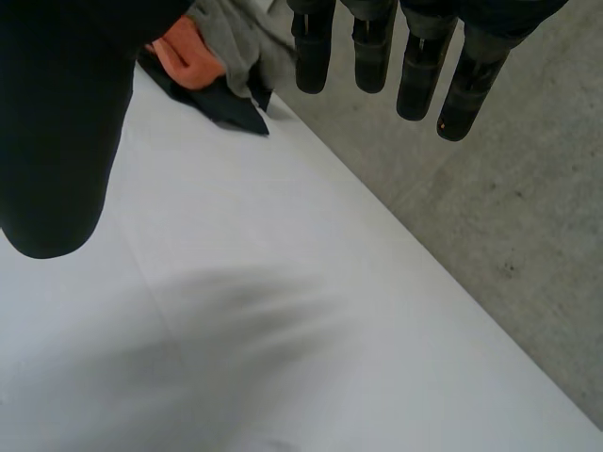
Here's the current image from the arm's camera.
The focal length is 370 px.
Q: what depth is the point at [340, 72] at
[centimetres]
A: The point at [340, 72] sits about 78.6 centimetres away.
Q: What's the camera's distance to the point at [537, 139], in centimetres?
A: Close to 56.7 centimetres.
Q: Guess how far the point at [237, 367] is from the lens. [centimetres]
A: That's 21.4 centimetres.
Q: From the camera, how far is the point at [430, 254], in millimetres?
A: It's about 655 millimetres away.
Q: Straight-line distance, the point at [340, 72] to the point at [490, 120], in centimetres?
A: About 32.4 centimetres.
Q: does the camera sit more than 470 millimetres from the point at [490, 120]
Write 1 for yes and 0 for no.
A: 1
